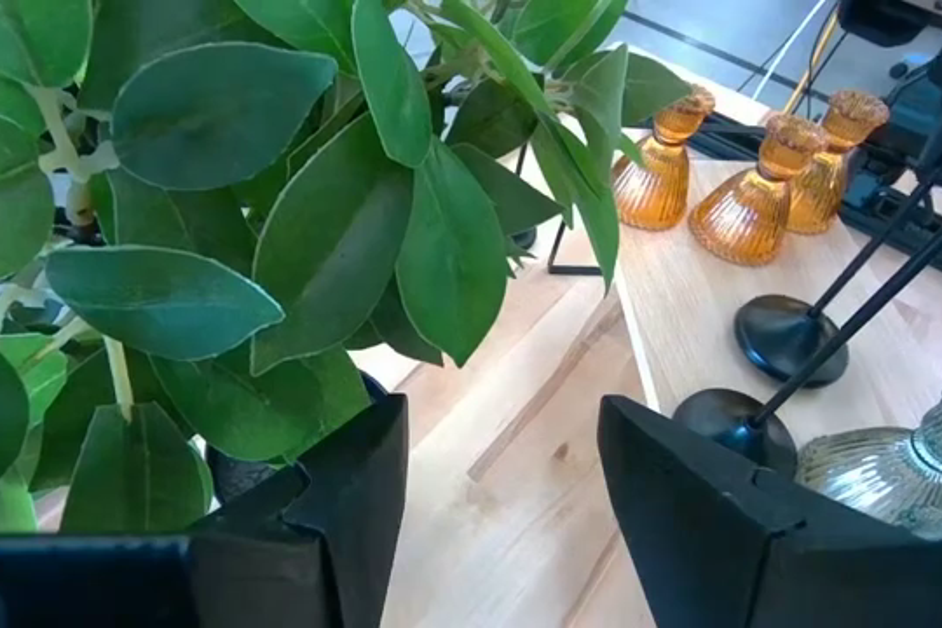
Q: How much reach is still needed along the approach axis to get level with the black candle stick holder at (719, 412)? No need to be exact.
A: 18 centimetres
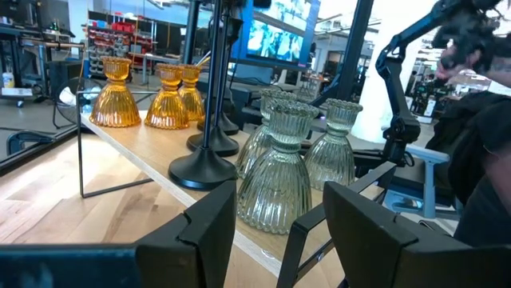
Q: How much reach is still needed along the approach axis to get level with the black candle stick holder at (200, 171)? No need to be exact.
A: 16 centimetres
